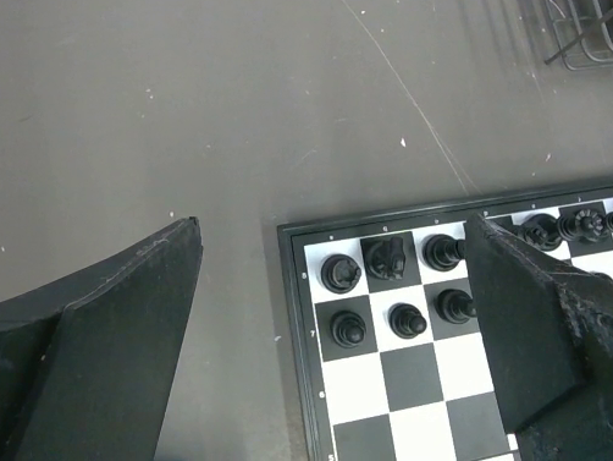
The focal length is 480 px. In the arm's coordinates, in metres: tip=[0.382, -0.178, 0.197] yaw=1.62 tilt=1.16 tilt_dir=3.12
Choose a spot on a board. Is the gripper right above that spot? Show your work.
Board: at (387, 399)
Spot straight below the gripper: (297, 268)
Error right in the image ≈ 0.055 m
Error up in the image ≈ -0.078 m
Image right, in the arm's axes = (cos(yaw), sin(yaw)) = (cos(1.62), sin(1.62)) = (-0.049, 0.999)
Image up, in the arm's axes = (-sin(yaw), cos(yaw)) = (-0.999, -0.049)
Move = error right × image right + error up × image up = 0.055 × (-0.049, 0.999) + (-0.078) × (-0.999, -0.049) = (0.075, 0.059) m
Goal = tip + move = (0.382, -0.178) + (0.075, 0.059) = (0.457, -0.119) m
Length of the move = √(0.075² + 0.059²) = 0.095 m
Lined up (within 0.02 m)? 0.095 ≥ 0.02, so no
